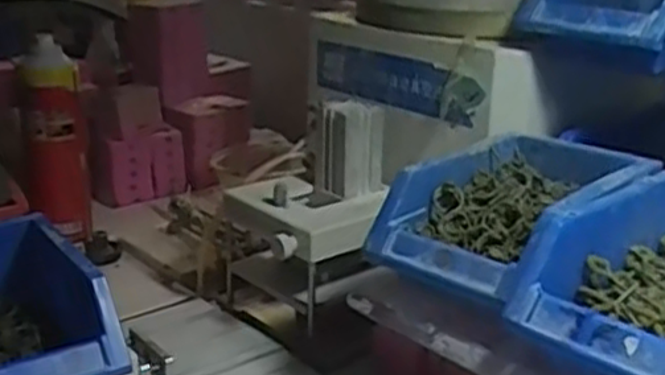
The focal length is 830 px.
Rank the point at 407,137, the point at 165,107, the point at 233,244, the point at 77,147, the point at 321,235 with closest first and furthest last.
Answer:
the point at 321,235
the point at 407,137
the point at 233,244
the point at 77,147
the point at 165,107

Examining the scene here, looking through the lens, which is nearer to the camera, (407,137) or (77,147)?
(407,137)

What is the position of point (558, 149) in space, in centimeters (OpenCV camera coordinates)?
(17.0, -2.8, 62.9)

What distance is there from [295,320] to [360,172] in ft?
0.484

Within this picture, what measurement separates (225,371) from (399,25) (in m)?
0.346

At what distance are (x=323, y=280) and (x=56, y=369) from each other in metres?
0.252

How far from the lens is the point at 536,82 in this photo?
66.3cm

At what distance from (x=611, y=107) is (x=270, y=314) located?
352 millimetres

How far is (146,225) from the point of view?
1015mm

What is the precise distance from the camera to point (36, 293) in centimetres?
62.7

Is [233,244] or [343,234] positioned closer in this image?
[343,234]

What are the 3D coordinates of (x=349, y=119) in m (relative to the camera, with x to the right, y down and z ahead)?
(0.014, -0.057, 0.700)

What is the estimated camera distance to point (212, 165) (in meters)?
1.097

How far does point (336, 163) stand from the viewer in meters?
0.712

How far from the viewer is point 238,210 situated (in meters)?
0.763

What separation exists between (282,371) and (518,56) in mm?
310

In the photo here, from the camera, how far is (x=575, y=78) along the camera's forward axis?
0.688 metres

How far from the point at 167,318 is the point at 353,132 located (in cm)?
23.7

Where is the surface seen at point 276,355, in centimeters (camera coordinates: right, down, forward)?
(-4.5, 13.7, 67.7)

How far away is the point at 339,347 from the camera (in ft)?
2.243

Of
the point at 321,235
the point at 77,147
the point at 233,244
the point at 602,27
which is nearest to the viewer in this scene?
the point at 602,27

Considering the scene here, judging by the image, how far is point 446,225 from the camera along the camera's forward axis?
1.856 feet
